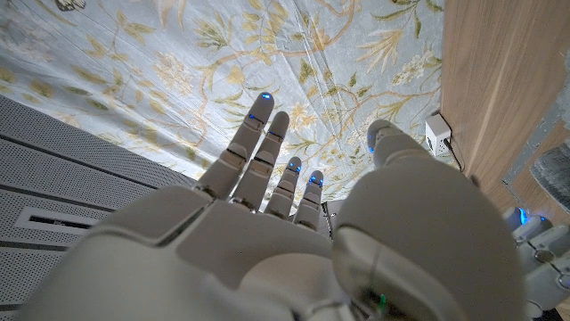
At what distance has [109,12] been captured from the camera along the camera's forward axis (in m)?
0.33

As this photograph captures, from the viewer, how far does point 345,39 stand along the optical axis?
1.377 feet

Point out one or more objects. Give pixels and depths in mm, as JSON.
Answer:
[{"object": "floral backdrop", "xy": [178, 61], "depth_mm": 407}]

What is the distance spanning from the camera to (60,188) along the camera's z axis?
962 millimetres

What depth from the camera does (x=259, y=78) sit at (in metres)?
0.46

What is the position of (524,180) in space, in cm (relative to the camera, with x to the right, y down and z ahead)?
(46.7, 2.4, 39.2)

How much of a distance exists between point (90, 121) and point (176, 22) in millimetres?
336

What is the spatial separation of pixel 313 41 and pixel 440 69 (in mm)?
367

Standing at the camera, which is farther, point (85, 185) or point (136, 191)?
point (136, 191)

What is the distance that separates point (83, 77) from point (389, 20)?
63.2 cm

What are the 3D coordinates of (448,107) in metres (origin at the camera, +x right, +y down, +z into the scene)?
(0.465, -0.161, 0.576)

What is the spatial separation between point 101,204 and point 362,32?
1.41 meters

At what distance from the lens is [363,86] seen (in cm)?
51.9

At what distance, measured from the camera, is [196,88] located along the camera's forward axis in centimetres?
45.7

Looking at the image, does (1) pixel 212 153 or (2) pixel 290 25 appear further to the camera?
(1) pixel 212 153

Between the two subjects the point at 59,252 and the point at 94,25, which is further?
the point at 59,252

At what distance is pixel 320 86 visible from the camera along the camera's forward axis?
0.50 m

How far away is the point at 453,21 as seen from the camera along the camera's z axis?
1.281ft
